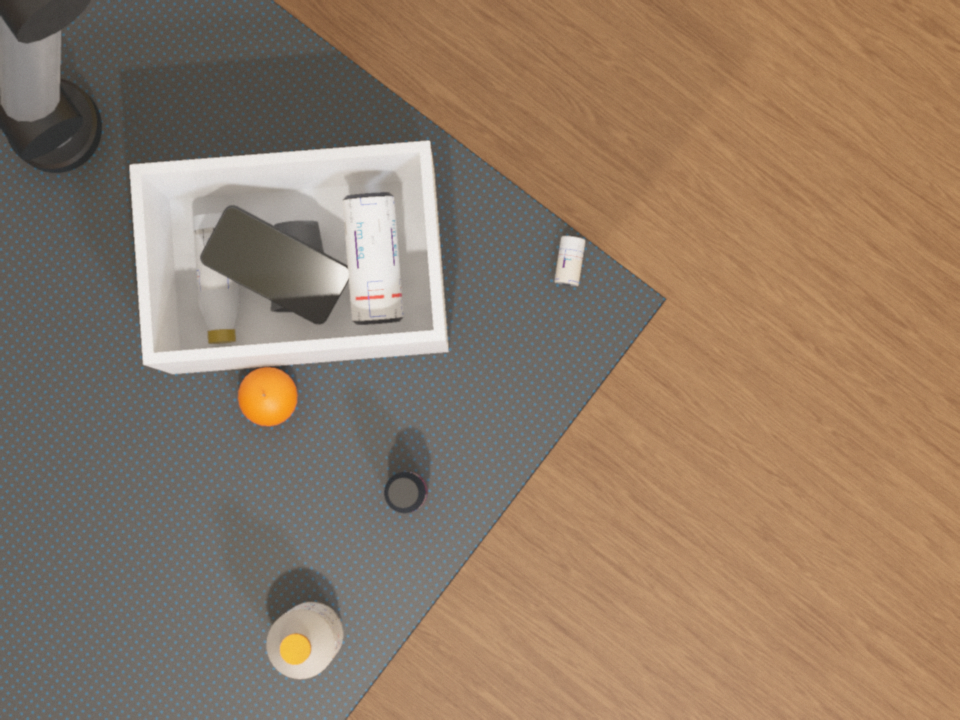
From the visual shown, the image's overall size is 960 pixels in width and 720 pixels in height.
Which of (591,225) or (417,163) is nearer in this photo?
(417,163)

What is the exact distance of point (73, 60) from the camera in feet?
6.482

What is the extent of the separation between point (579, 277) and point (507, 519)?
3.170 feet

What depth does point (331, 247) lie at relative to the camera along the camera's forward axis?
1960 mm

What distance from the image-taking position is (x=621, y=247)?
2.874 m

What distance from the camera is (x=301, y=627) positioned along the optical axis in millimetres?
1792

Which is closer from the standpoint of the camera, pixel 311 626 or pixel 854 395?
pixel 311 626

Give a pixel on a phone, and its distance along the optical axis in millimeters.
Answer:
(275,264), 1867 millimeters

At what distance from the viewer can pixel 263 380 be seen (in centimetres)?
189.9

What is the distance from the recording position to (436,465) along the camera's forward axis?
1.948 m

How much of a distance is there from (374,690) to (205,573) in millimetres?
945

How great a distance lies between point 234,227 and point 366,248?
5.52 inches

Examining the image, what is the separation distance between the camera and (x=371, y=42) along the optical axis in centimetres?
289.5

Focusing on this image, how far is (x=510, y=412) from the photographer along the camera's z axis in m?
1.951

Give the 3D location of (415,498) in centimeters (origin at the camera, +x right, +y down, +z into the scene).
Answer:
(-6.5, 14.0, 182.2)

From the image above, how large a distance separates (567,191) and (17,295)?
1140mm

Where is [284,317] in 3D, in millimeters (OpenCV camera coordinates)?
(-212, -46, 1955)

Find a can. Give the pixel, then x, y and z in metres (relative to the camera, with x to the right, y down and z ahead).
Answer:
(373, 258), at (-0.109, -0.103, 1.836)

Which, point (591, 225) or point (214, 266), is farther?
point (591, 225)
